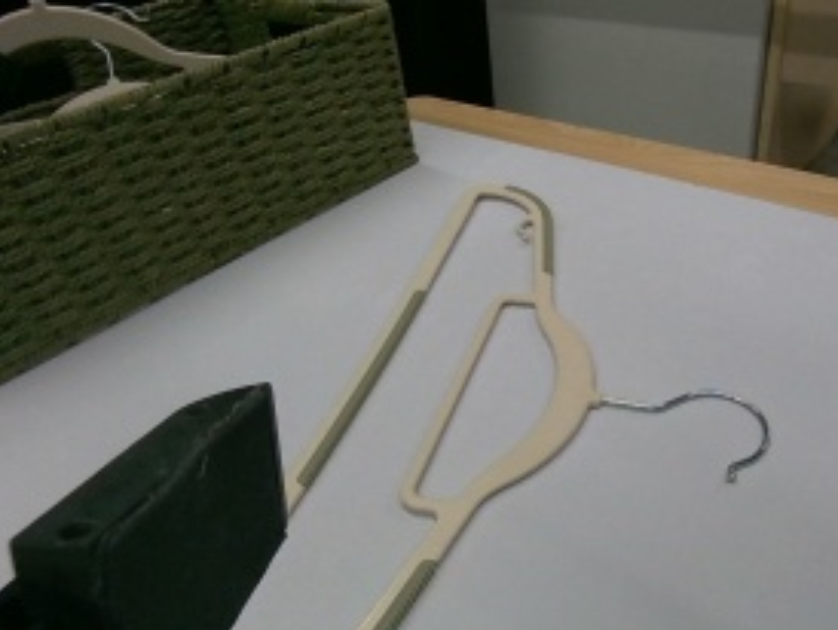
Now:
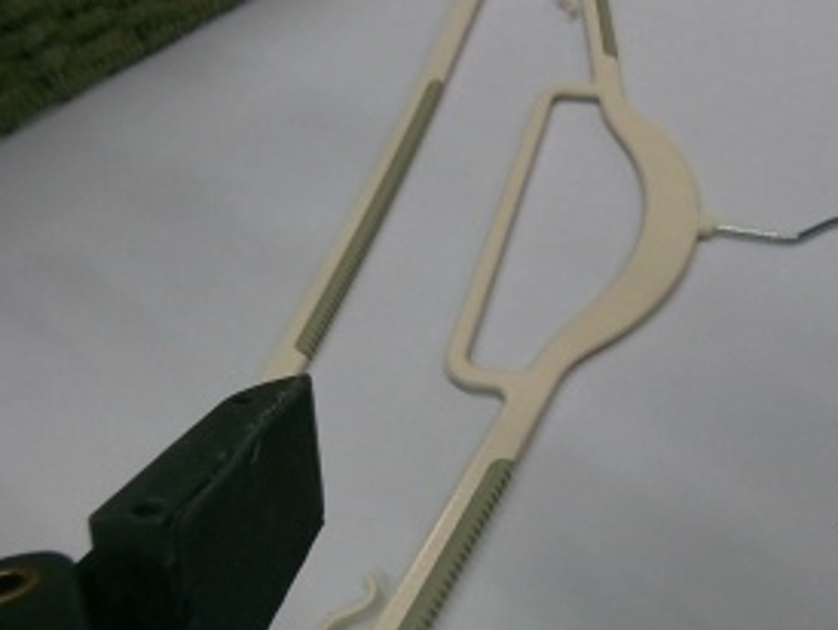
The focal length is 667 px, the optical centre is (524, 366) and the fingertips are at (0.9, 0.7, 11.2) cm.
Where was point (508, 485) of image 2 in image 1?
[432, 579]
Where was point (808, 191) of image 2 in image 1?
[677, 374]
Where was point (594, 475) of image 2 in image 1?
[493, 573]
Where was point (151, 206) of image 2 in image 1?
[206, 379]
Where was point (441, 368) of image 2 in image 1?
[396, 497]
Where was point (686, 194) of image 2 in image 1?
[586, 374]
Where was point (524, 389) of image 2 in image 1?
[451, 512]
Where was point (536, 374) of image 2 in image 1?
[462, 501]
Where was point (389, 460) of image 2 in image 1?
[352, 559]
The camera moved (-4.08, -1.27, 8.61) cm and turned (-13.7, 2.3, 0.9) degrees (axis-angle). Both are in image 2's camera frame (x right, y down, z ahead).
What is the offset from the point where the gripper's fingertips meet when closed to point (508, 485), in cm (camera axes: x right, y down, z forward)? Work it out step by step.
Match in image 1: (432, 579)
Lens distortion: small
With the camera's turn undone = (432, 579) rotated by (13.7, -2.3, -0.9) degrees = (411, 415)
Disparity in x = 411 - 508 = -97 px
Pixels from centre = 411 - 524 = -113 px
Depth = (focal length * move right - pixels from centre * move ahead) / disparity = (667 * (-4.08) - (-113) * 8.61) / (-97) = (-2721.36 - (-972.93)) / (-97) = -1748.43 / (-97) = 18.0 cm
Right of the camera = (x - centre x) * depth / focal length = (508 - 524) * 18.0 / 667 = -0.4 cm
Down from the camera = (y - centre y) * depth / focal length = (485 - 366) * 18.0 / 667 = 3.2 cm
From the fingertips = (right, down, depth) - fingertips = (-0.4, 3.2, 18.0) - (0.9, 0.7, 11.2) = (-1.3, 2.5, 6.8) cm
Would closing now pinch that exact spot? no
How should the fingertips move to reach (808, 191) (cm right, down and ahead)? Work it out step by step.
Match in image 1: (677, 374)
Lens distortion: small
With the camera's turn undone = (677, 374) rotated by (13.7, -2.3, -0.9) degrees = (651, 210)
Disparity in x = 651 - 808 = -157 px
Pixels from centre = 651 - 524 = 127 px
Depth = (focal length * move right - pixels from centre * move ahead) / disparity = (667 * (-4.08) - 127 * 8.61) / (-157) = (-2721.36 - 1093.47) / (-157) = -3814.83 / (-157) = 24.3 cm
Right of the camera = (x - centre x) * depth / focal length = (808 - 524) * 24.3 / 667 = 10.3 cm
Down from the camera = (y - centre y) * depth / focal length = (191 - 366) * 24.3 / 667 = -6.4 cm
From the fingertips = (right, down, depth) - fingertips = (10.3, -6.4, 24.3) - (0.9, 0.7, 11.2) = (9.4, -7.1, 13.1) cm
Would closing now pinch that exact spot? no
